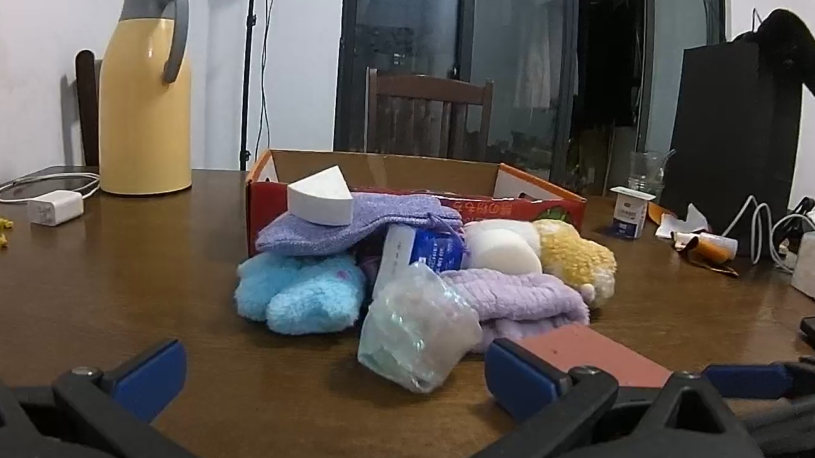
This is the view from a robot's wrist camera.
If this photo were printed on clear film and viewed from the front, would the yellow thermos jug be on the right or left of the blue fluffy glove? left
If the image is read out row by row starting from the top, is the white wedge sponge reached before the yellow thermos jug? no
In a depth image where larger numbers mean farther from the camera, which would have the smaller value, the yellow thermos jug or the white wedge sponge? the white wedge sponge
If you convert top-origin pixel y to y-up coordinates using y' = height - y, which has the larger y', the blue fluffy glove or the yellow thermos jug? the yellow thermos jug
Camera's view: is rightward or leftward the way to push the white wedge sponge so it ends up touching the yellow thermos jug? leftward
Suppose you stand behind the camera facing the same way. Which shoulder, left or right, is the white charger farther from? right
